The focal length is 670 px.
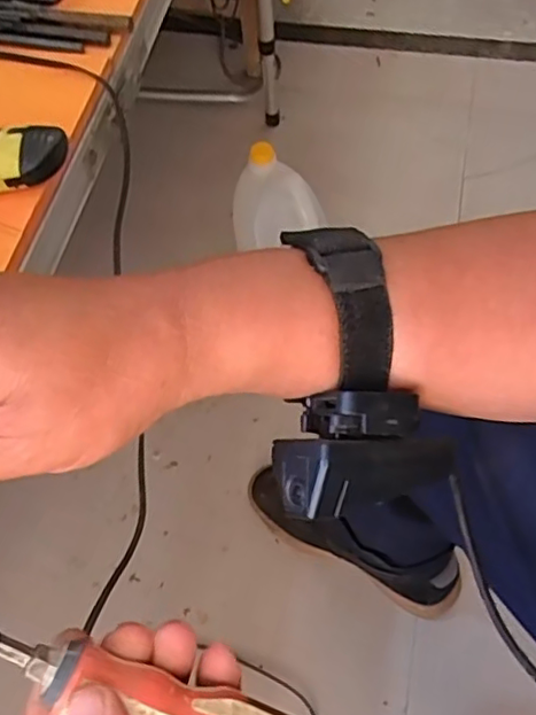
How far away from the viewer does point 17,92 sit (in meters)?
0.439

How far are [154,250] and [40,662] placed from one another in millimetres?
886

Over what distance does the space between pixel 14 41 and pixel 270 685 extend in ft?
2.154

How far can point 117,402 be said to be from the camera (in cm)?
21.6

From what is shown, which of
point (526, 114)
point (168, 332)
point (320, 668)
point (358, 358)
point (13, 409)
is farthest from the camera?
point (526, 114)

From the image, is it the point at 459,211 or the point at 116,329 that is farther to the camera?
the point at 459,211

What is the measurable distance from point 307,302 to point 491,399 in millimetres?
91

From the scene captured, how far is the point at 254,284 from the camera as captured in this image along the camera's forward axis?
0.237 m

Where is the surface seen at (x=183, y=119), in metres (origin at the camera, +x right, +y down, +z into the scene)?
(-0.141, -0.392, 1.141)

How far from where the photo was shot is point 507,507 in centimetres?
34.7

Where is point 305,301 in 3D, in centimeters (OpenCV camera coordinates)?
(1.3, -1.9, 23.7)

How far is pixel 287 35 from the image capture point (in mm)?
1368

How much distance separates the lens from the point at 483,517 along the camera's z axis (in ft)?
1.147

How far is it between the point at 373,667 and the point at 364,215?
2.438ft

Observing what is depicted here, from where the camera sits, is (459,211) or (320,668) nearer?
(320,668)

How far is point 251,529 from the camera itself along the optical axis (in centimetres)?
82.7

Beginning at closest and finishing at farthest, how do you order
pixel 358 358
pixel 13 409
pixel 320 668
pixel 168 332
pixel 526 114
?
pixel 13 409
pixel 168 332
pixel 358 358
pixel 320 668
pixel 526 114

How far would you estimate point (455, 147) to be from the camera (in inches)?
44.61

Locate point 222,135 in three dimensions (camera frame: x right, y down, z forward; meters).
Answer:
(-0.079, -0.380, 1.184)

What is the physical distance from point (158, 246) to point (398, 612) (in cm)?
64.7

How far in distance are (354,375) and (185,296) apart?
0.069 m

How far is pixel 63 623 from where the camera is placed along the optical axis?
2.506ft

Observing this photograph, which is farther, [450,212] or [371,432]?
[450,212]
